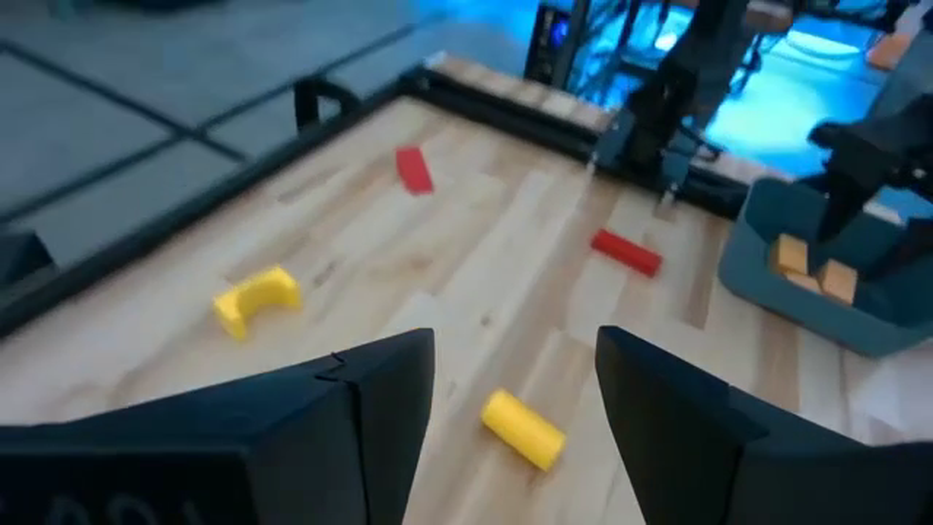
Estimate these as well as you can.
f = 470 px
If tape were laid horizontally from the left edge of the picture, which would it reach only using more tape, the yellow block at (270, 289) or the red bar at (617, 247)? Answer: The red bar
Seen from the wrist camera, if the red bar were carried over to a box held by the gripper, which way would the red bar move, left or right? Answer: Left
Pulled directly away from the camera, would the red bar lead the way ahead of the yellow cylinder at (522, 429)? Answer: Yes
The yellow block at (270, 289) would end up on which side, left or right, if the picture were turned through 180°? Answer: Right
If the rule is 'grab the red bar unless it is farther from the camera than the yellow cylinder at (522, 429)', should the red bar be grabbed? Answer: No
